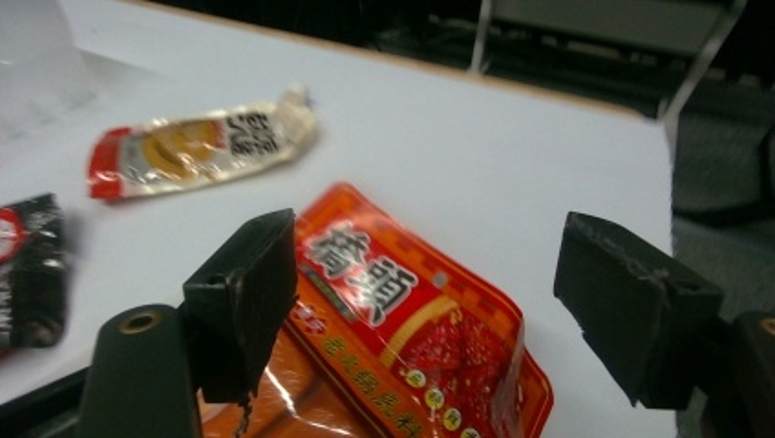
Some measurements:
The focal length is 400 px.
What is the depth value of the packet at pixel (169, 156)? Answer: 28 centimeters
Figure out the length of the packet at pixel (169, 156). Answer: 16 centimeters
